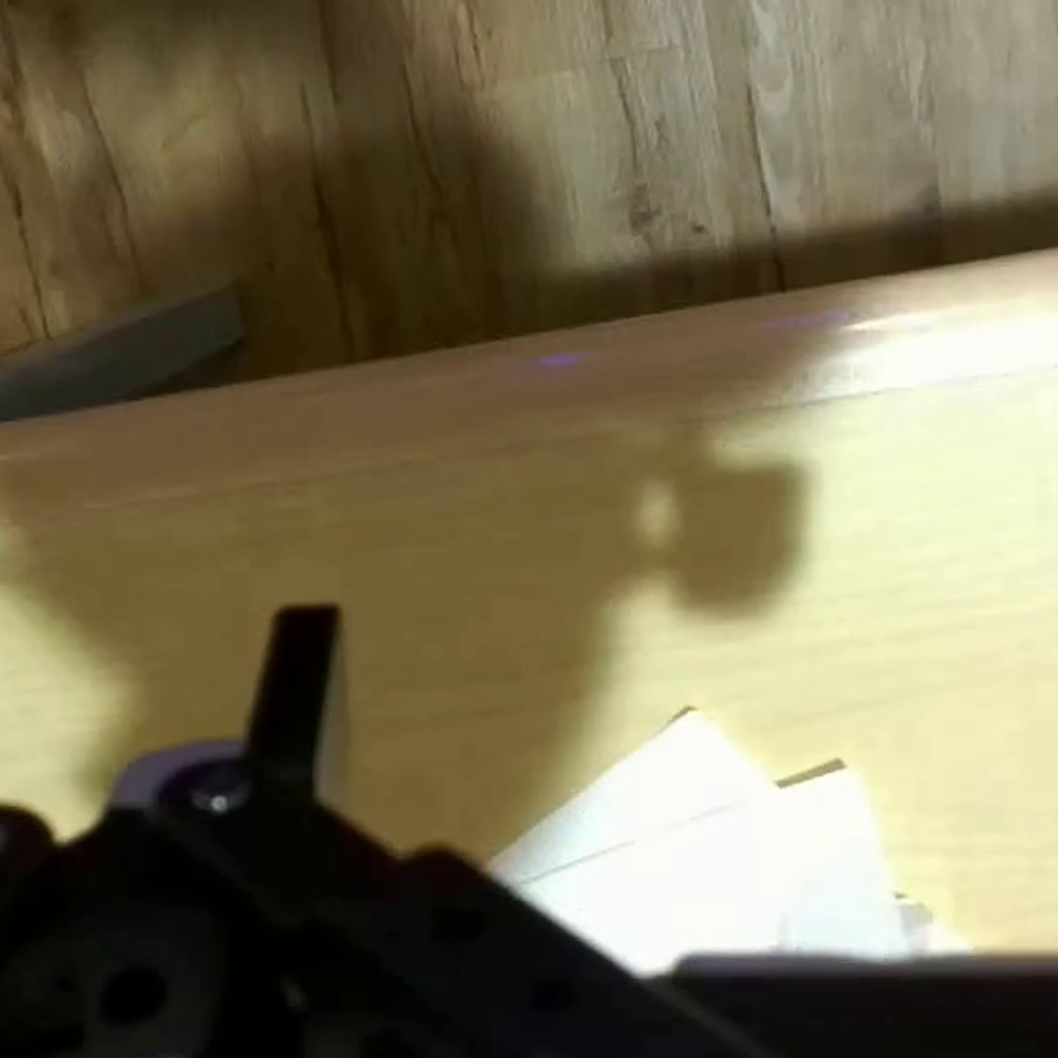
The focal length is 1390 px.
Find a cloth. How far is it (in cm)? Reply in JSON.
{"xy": [715, 871], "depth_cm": 40.5}
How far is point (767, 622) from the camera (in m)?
0.382
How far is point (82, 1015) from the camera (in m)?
0.113
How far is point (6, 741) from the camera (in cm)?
42.4
